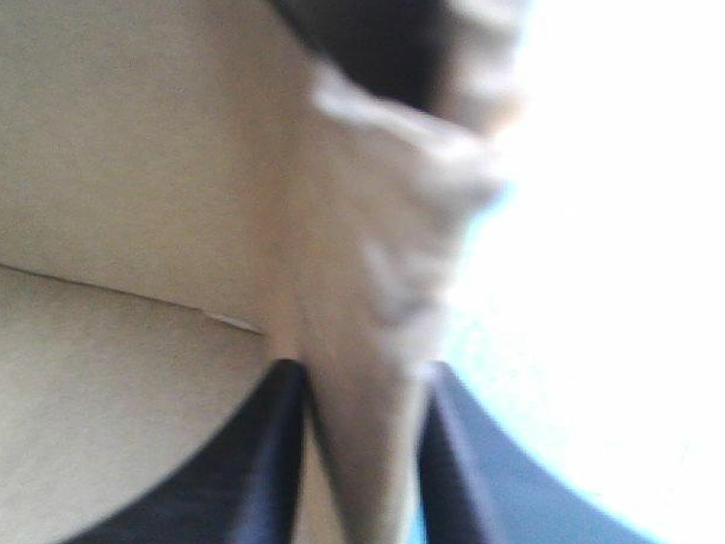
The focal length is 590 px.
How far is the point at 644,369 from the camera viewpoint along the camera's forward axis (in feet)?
0.752

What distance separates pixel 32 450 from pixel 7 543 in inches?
1.24

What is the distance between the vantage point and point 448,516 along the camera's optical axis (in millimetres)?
89

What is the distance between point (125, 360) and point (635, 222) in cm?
22.7

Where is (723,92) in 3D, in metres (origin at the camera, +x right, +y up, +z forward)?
(0.191, 0.095, 0.313)

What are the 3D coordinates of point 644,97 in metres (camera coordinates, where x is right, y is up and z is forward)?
(0.149, 0.093, 0.313)

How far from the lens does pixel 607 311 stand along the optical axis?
24.3cm

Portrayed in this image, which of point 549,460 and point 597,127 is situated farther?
point 597,127

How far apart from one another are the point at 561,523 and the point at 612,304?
0.637ft

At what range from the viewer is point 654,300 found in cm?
24.5

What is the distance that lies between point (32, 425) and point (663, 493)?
22.8cm

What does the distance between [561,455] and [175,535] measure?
7.01 inches

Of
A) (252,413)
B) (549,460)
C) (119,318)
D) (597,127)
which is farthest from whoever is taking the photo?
(597,127)

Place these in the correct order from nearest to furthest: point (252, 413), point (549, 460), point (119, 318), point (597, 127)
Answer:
point (252, 413)
point (549, 460)
point (119, 318)
point (597, 127)

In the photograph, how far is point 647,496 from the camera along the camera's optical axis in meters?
0.204

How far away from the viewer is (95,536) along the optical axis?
63 mm

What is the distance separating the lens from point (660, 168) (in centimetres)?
28.5

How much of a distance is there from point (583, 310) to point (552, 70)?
0.502 feet

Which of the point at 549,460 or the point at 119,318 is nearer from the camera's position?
the point at 549,460

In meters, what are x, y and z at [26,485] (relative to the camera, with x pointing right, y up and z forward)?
(-0.120, -0.076, 0.214)

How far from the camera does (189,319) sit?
0.795 feet

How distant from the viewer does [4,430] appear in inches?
8.88

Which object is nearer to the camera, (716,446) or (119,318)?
(716,446)
